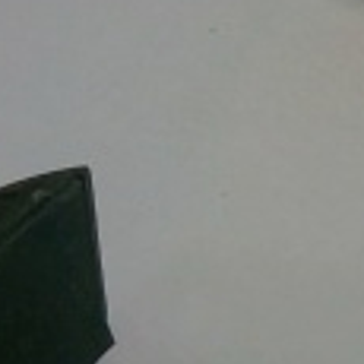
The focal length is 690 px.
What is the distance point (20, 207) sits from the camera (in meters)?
0.083

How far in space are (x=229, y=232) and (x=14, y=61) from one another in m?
0.106

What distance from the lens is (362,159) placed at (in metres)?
0.217

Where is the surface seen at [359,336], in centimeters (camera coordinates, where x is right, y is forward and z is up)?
(4.4, 16.8, -3.9)

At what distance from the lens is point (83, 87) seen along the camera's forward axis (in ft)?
0.802

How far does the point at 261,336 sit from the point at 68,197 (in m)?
0.096

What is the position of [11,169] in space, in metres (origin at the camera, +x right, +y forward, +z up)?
(-0.046, 0.215, 0.004)

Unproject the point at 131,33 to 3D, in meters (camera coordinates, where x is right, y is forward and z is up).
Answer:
(-0.017, 0.271, 0.056)

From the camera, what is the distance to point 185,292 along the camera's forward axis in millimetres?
180

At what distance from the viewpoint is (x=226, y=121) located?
0.760 feet

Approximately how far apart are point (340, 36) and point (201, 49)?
57 mm

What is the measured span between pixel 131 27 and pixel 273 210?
4.26 inches

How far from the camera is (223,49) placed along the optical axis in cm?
26.4

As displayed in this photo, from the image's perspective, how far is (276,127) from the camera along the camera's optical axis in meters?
0.229

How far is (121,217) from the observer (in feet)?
0.656

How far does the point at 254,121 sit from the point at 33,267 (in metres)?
0.158

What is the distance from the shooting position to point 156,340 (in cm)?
17.0
